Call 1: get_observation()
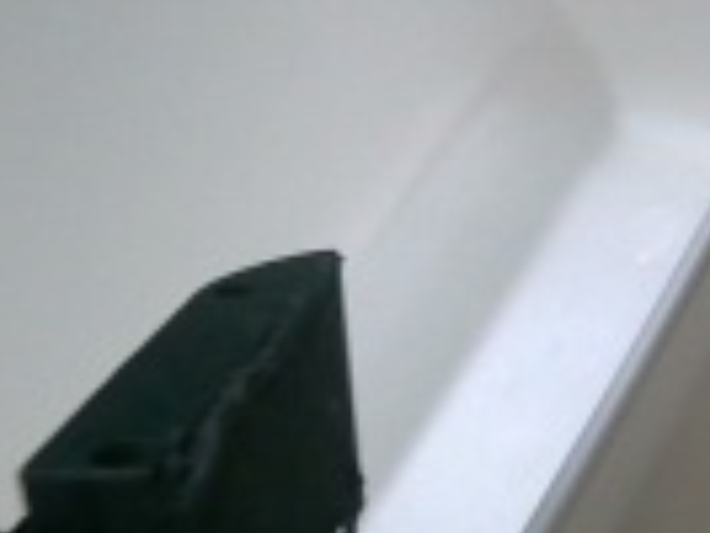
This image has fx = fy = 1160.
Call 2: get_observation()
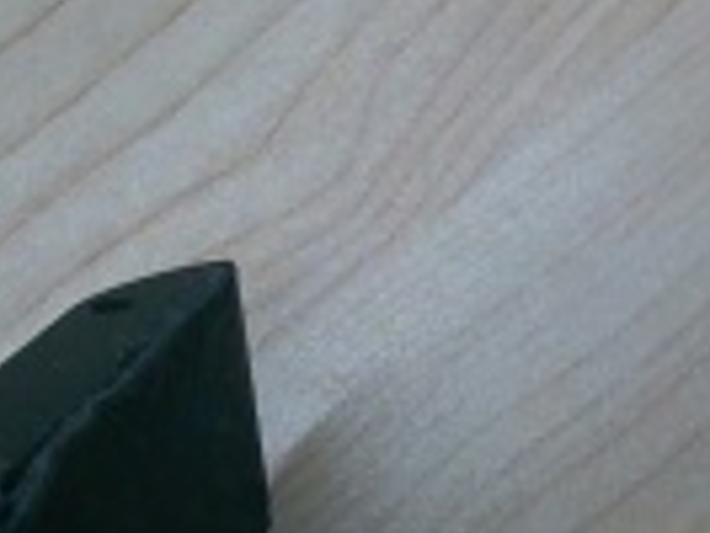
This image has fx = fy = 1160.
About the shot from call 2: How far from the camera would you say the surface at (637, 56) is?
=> Approx. 12.3 centimetres
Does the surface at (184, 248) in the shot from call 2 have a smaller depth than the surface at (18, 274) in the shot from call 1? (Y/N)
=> Y
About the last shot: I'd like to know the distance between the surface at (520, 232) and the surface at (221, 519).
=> Approx. 4.4 centimetres
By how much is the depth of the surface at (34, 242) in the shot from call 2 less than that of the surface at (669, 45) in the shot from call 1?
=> 19.3 centimetres
